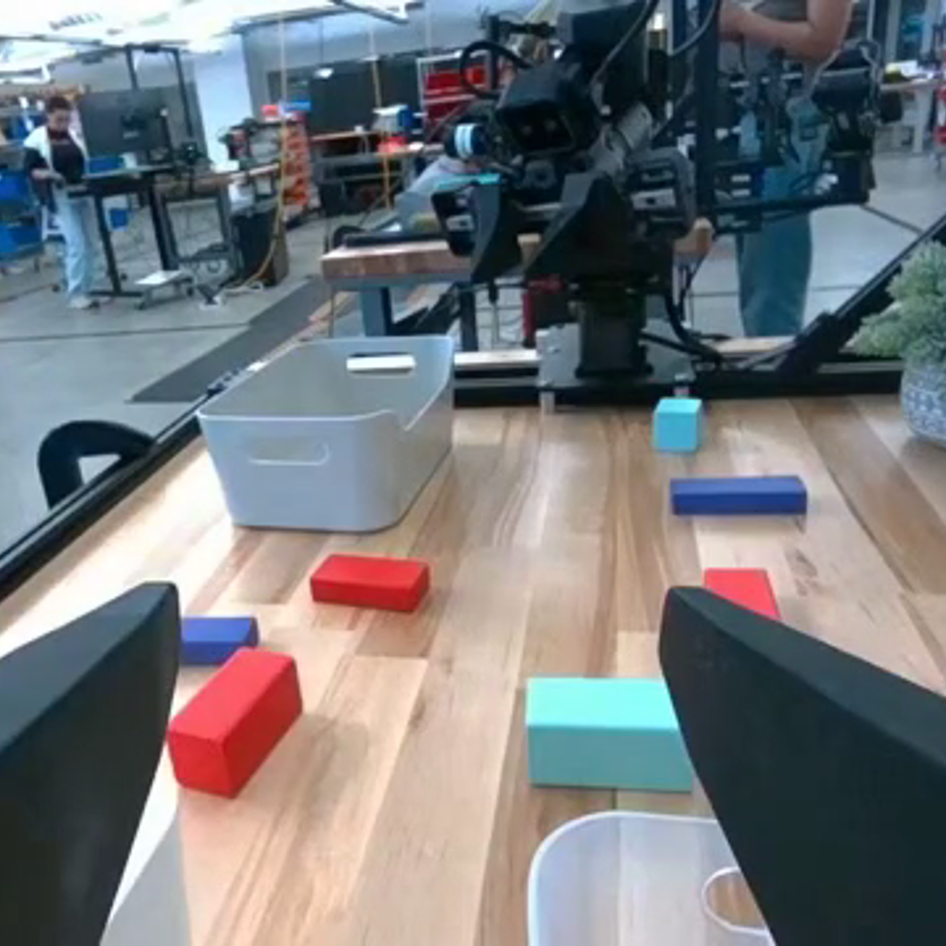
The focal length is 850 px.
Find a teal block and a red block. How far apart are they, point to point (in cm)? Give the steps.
Teal block: pixel (603, 734), depth ~ 31.7 cm
Red block: pixel (229, 726), depth ~ 34.3 cm
Gap across the image ~ 14.3 cm
Depth gap = 34.3 - 31.7 = 2.6 cm
Total distance = sqrt(gap across the image**2 + depth gap**2) = sqrt(14.3**2 + 2.6**2) = 14.5 cm
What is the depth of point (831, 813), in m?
0.08
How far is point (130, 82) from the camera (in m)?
4.63
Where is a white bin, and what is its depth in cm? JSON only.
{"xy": [329, 432], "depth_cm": 52.5}
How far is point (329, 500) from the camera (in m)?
0.55
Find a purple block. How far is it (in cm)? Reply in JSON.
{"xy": [211, 634], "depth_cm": 43.5}
